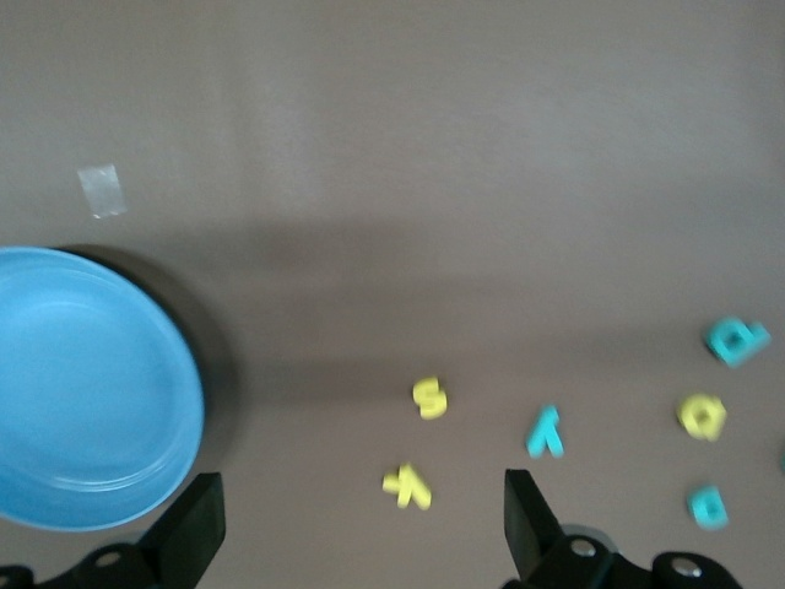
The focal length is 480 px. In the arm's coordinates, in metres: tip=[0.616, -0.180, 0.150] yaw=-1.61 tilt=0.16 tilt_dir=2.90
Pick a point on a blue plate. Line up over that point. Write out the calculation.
Blue plate: pixel (86, 387)
Where the gripper would land: (388, 335)
Offset right in the image ≈ -0.210 m
Offset up in the image ≈ -0.033 m
Image right, in the arm's axes = (cos(yaw), sin(yaw)) = (cos(-1.61), sin(-1.61)) = (-0.039, -0.999)
Image up, in the arm's axes = (-sin(yaw), cos(yaw)) = (0.999, -0.039)
Move = offset right * image right + offset up * image up = -0.210 * (-0.039, -0.999) + (-0.033) * (0.999, -0.039) = (-0.025, 0.211) m
Target = tip + move = (0.616, -0.180) + (-0.025, 0.211) = (0.591, 0.031) m
Distance to move = sqrt((-0.025)^2 + 0.211^2) = 0.212 m
Lined up before moving (within 0.02 m)? 0.212 >= 0.02, so no
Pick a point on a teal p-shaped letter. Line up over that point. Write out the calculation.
Teal p-shaped letter: pixel (736, 340)
Where the gripper would land: (388, 335)
Offset right in the image ≈ 0.228 m
Offset up in the image ≈ -0.005 m
Image right, in the arm's axes = (cos(yaw), sin(yaw)) = (cos(-1.61), sin(-1.61)) = (-0.039, -0.999)
Image up, in the arm's axes = (-sin(yaw), cos(yaw)) = (0.999, -0.039)
Move = offset right * image right + offset up * image up = 0.228 * (-0.039, -0.999) + (-0.005) * (0.999, -0.039) = (-0.014, -0.228) m
Target = tip + move = (0.616, -0.180) + (-0.014, -0.228) = (0.602, -0.408) m
Distance to move = sqrt((-0.014)^2 + (-0.228)^2) = 0.228 m
Lined up before moving (within 0.02 m)? 0.228 >= 0.02, so no
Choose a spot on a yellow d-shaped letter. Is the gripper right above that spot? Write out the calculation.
Yellow d-shaped letter: pixel (702, 416)
Where the gripper would land: (388, 335)
Offset right in the image ≈ 0.214 m
Offset up in the image ≈ -0.060 m
Image right, in the arm's axes = (cos(yaw), sin(yaw)) = (cos(-1.61), sin(-1.61)) = (-0.039, -0.999)
Image up, in the arm's axes = (-sin(yaw), cos(yaw)) = (0.999, -0.039)
Move = offset right * image right + offset up * image up = 0.214 * (-0.039, -0.999) + (-0.060) * (0.999, -0.039) = (-0.068, -0.211) m
Target = tip + move = (0.616, -0.180) + (-0.068, -0.211) = (0.548, -0.391) m
Distance to move = sqrt((-0.068)^2 + (-0.211)^2) = 0.222 m
Lined up (within 0.02 m)? 0.222 >= 0.02, so no
